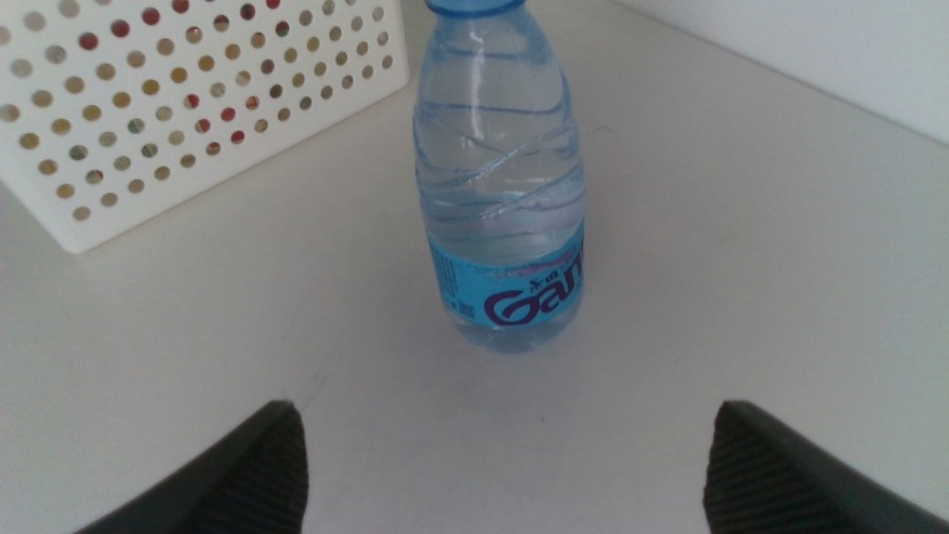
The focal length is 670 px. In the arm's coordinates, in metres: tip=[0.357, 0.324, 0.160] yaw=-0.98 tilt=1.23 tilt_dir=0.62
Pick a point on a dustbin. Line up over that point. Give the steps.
Dustbin: at (194, 103)
Spot straight below the gripper: below the picture
Gap right in the picture ≈ -0.166 m
Gap up in the picture ≈ 0.266 m
Picture right, in the arm's axes = (cos(yaw), sin(yaw)) = (cos(-0.98), sin(-0.98)) = (0.557, -0.830)
Picture up, in the arm's axes = (-sin(yaw), cos(yaw)) = (0.830, 0.557)
Move = gap right × picture right + gap up × picture up = -0.166 × (0.557, -0.830) + 0.266 × (0.830, 0.557) = (0.128, 0.286) m
Goal = tip + move = (0.357, 0.324) + (0.128, 0.286) = (0.485, 0.610) m
Distance to move = √(0.128² + 0.286²) = 0.313 m
Lined up to begin with (within 0.02 m)? 0.313 ≥ 0.02, so no
